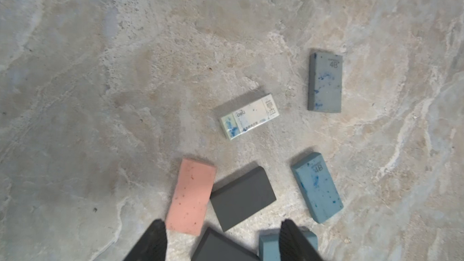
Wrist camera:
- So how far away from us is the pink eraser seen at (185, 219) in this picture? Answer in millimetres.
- 154 mm
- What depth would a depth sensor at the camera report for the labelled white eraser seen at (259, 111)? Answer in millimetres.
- 166 mm
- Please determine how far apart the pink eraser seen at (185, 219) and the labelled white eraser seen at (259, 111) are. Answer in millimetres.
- 86 mm
